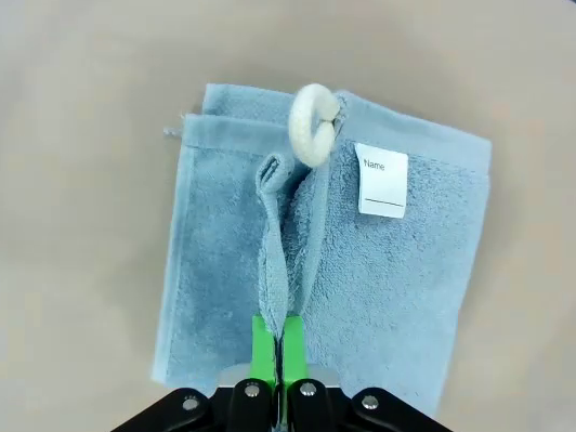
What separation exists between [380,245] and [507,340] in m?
0.138

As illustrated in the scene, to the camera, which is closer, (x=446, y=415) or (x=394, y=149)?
(x=394, y=149)

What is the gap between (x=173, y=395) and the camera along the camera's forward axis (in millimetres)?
93

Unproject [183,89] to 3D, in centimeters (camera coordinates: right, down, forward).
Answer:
(-5.8, -7.1, 20.6)

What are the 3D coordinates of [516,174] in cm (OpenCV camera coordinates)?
(15.6, -2.9, 23.5)

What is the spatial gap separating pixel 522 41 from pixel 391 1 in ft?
0.345

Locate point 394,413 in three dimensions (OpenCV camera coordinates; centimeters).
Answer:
(2.8, 5.0, 9.0)

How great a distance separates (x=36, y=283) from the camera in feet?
0.674

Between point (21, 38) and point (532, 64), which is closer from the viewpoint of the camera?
point (21, 38)

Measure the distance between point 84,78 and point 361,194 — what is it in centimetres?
17.1

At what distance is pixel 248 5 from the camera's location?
0.206m

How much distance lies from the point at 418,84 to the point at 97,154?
193 millimetres

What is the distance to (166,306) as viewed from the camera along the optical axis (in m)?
0.211

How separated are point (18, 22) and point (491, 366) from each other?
40.3cm

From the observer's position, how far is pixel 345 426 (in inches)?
3.59

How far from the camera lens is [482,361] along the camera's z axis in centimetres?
24.6

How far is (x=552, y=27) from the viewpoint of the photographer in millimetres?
230

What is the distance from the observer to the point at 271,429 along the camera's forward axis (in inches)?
3.55

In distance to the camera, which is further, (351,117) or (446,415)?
(446,415)

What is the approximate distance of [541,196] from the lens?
0.239 meters

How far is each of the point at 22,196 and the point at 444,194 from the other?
0.825 ft
